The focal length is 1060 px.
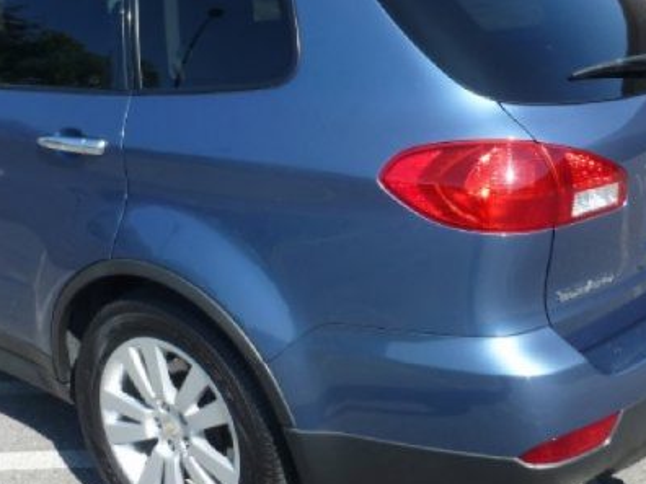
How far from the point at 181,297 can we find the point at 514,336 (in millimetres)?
875

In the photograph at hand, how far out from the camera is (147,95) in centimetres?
285

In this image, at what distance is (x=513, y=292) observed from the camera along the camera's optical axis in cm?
241

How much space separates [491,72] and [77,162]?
1176 mm

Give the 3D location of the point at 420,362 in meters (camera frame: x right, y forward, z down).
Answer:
(0.22, 2.43, 0.27)

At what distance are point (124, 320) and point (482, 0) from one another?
1.28 m

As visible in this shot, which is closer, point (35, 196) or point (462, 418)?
point (462, 418)

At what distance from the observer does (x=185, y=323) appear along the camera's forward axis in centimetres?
276

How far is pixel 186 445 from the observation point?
2942 mm

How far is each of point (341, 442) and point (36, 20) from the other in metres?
1.62

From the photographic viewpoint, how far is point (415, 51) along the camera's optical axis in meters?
2.48

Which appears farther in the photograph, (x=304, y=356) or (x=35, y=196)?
(x=35, y=196)

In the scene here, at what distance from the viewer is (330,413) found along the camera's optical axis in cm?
257

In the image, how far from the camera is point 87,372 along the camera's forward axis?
3104 mm

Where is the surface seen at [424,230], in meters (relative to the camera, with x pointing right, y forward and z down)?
(0.23, 2.39, -0.03)

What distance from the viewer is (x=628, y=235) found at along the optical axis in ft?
8.74

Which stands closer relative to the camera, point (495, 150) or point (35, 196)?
point (495, 150)

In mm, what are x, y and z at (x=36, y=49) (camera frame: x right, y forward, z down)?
(-877, 3179, -590)

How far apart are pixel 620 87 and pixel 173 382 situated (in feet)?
4.64

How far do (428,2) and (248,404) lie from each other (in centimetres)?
109

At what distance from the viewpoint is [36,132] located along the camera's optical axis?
3.03 m
